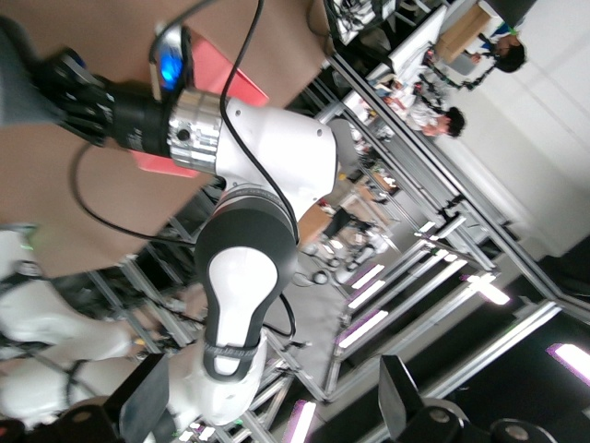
the grey cloth at (23, 105) lateral displacement from the jaws (inches; count right as positive) = -10
camera-to-grey cloth at (23, 105) distance (inches) = 14
